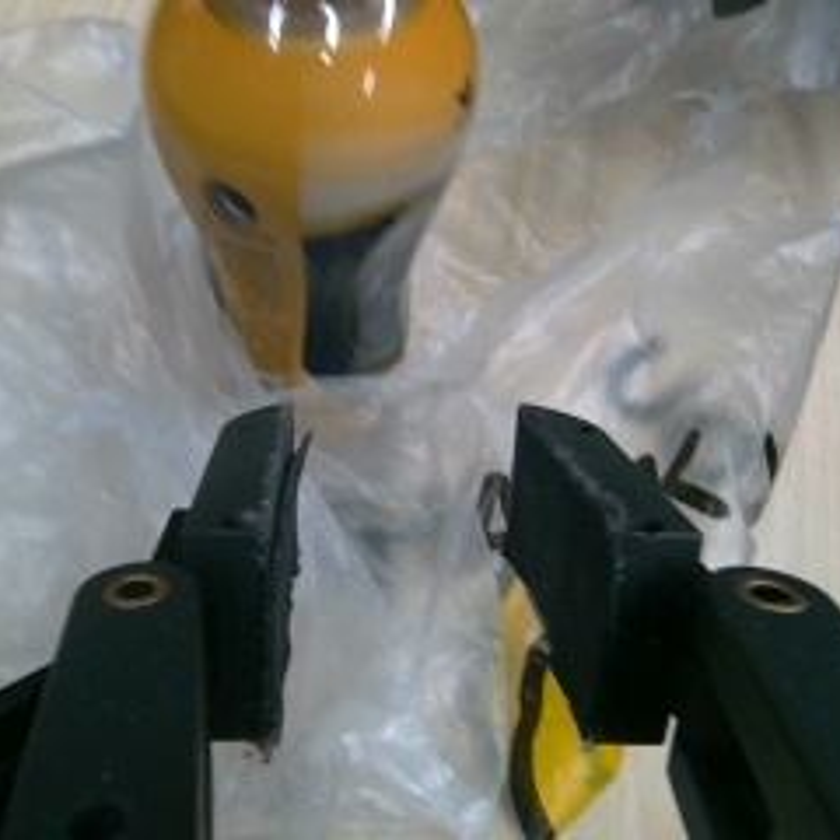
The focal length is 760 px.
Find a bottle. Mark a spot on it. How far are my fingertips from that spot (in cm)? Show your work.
Where the fingertips would meet: pixel (404, 470), depth ≈ 11.4 cm
Bottle: pixel (306, 92), depth ≈ 11.4 cm
Forward = object depth − fingertip depth = 11.4 − 11.4 = 0.0 cm
Right of the fingertips ≈ -1.5 cm
Down from the fingertips ≈ -5.7 cm
Straight-line distance = √(forward² + right² + down²) = √(0.0² + (-1.5)² + (-5.7)²) = 5.9 cm
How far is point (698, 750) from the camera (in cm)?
7.3
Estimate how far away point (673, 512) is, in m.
0.078
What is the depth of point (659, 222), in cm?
23.8
